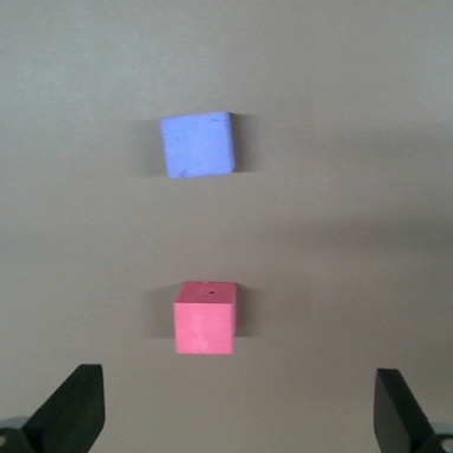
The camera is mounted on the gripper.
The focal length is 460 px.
Say how far the tool tip is from the purple-blue cube at (197, 138). Answer in metres. Leave out the unit.
0.314
Say how far the tool tip is from the red-pink cube at (206, 303). Answer in metres. Leave out the unit.
0.325
